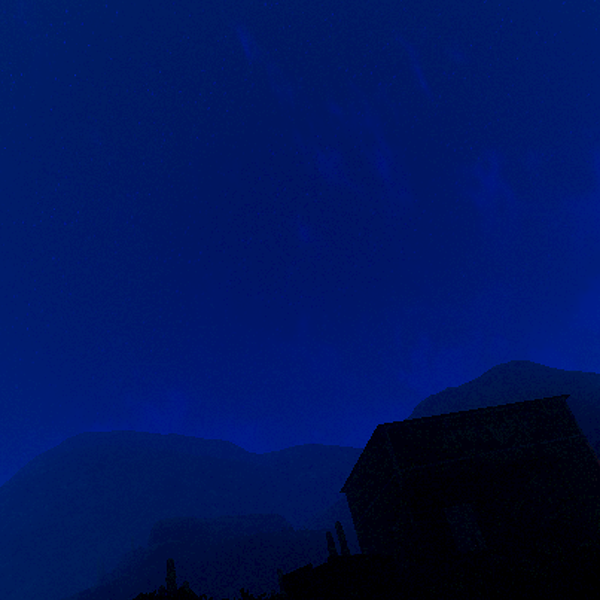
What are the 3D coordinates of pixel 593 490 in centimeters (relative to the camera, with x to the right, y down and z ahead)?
(1319, 851, 1914)

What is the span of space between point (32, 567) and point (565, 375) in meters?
86.0

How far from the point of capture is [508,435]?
20548 millimetres

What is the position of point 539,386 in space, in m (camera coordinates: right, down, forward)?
(31.64, 11.24, 58.76)

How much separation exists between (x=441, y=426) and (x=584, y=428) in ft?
112

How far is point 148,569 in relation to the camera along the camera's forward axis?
48601 millimetres

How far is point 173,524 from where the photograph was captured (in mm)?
56268

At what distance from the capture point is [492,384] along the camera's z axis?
66.1 metres

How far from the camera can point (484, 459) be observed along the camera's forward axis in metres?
19.6

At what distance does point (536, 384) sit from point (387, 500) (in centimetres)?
4922

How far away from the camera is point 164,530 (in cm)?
5600

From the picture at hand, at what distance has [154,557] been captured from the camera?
5130 cm

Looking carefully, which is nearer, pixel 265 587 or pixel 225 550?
pixel 265 587

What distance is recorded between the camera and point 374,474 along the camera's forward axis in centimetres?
2135

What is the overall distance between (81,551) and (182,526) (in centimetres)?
3233

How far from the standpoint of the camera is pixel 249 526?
6040 centimetres

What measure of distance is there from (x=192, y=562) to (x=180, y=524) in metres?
10.4

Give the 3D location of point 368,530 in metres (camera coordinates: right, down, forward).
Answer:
(3.42, 11.67, 22.64)

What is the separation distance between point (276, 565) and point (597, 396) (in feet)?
135
